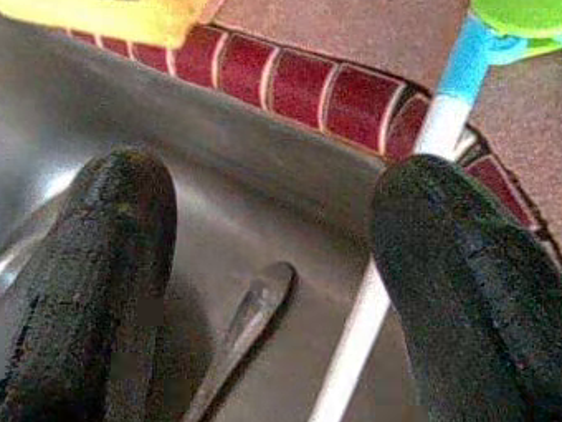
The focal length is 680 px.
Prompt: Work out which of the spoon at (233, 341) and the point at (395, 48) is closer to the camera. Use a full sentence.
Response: Of the point at (395, 48) and the spoon at (233, 341), the one nearer the lens is the point at (395, 48).

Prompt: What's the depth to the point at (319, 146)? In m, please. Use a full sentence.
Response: In camera coordinates, the point at (319, 146) has a depth of 0.173m.

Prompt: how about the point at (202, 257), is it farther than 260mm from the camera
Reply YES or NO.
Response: YES.

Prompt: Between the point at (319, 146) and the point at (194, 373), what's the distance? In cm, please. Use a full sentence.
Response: The vector from the point at (319, 146) to the point at (194, 373) has a length of 18.9cm.

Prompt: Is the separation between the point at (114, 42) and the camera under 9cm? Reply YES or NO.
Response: NO.

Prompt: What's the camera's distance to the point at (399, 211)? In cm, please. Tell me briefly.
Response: The depth of the point at (399, 211) is 9.8cm.

